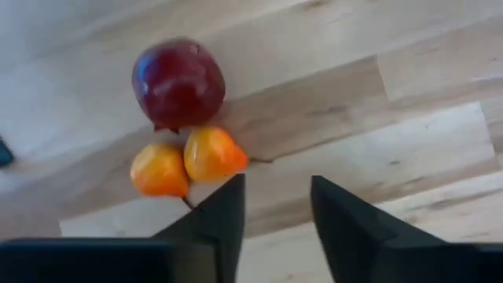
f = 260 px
1. Work out how much the end effector should move sideways and vertically to point at the dark red fruit at (178, 85).
1.8 in to the left; 1.6 in up
2. how far from the small orange fruit at (159, 178) are the gripper tips right now
2.8 in
3. If the hand keeps moving straight where it points, how far until the fingertips are level with the dark red fruit at (178, 85)?
1.2 in
